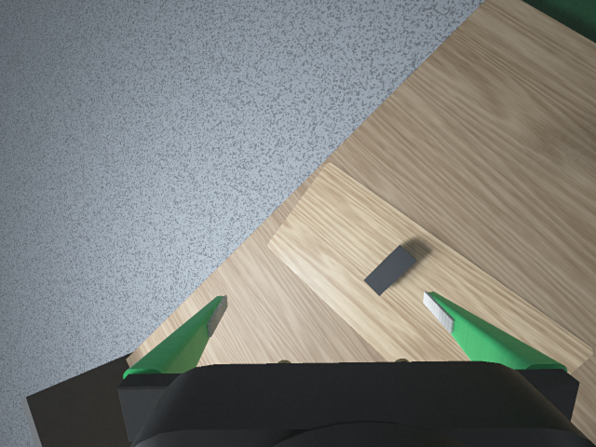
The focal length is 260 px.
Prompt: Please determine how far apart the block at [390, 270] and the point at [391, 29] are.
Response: It's about 1.16 m.

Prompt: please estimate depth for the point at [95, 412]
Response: It's about 0.55 m away.

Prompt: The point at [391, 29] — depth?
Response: 1.09 m or so.

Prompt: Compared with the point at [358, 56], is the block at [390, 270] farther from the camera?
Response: No

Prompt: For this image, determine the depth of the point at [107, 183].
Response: 1.73 m, roughly.

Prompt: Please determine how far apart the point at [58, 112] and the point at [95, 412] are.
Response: It comes to 2.39 m.

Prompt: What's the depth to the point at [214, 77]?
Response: The depth is 1.44 m.

